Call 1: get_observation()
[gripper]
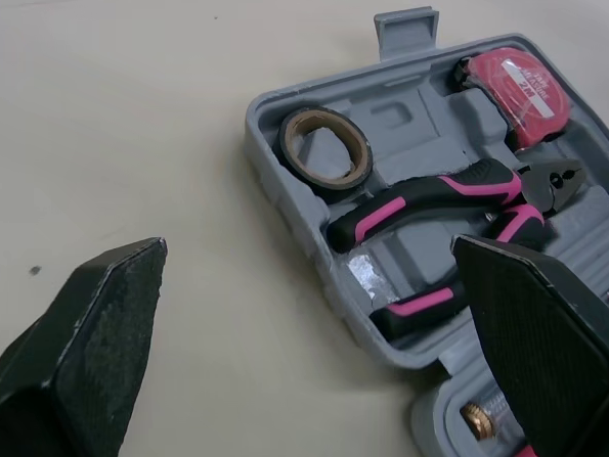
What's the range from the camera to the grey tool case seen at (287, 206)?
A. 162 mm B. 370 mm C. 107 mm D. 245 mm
A
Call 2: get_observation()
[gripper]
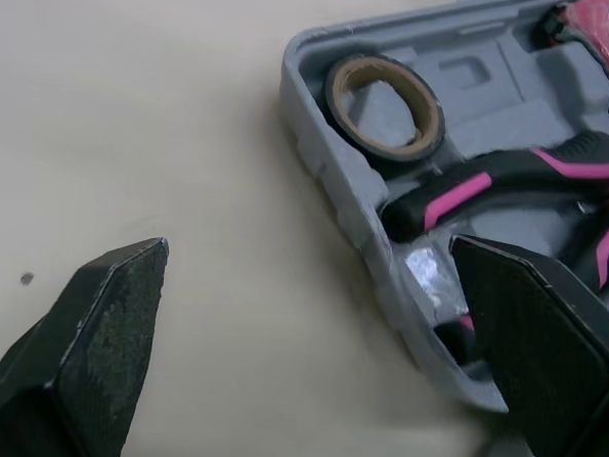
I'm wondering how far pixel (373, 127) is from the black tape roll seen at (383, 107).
9 mm.
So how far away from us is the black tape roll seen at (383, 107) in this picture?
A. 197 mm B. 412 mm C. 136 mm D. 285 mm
C
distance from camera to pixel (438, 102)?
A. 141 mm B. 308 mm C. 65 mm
A
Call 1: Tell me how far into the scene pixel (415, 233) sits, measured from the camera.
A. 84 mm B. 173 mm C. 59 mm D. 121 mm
B
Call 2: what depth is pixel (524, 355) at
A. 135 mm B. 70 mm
B
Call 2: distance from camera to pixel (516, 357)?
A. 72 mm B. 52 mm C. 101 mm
A
